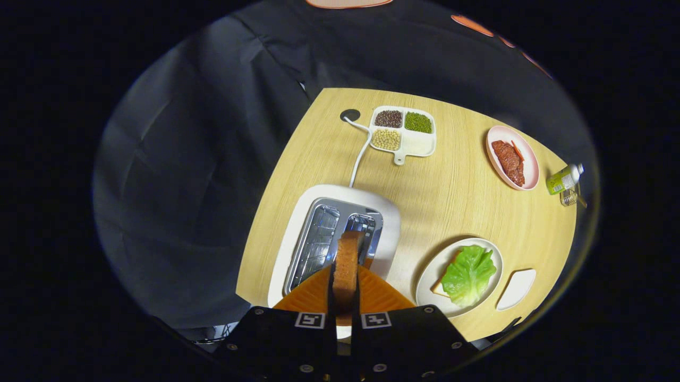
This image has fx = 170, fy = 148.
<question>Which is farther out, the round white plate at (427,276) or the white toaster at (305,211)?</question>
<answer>the round white plate</answer>
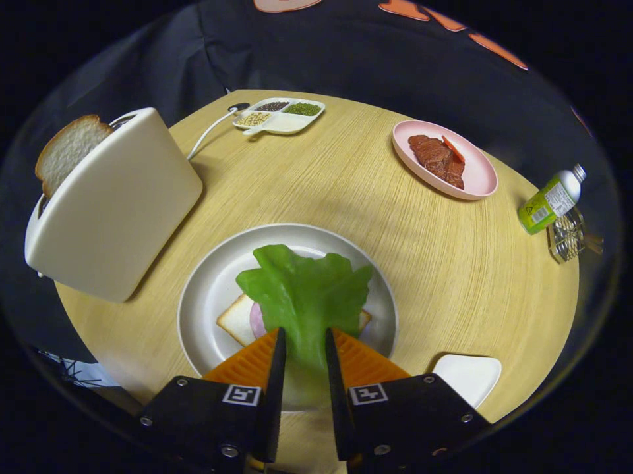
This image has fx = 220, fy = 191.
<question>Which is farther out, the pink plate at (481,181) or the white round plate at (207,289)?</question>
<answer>the pink plate</answer>
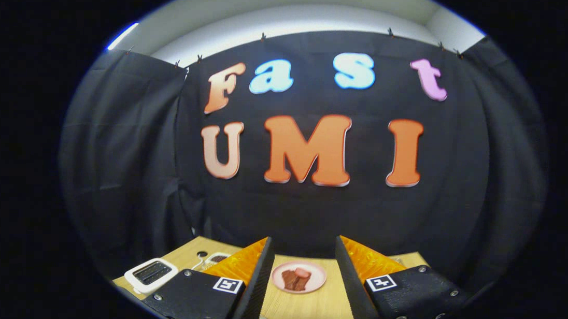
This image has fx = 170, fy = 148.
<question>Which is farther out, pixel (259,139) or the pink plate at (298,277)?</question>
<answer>pixel (259,139)</answer>
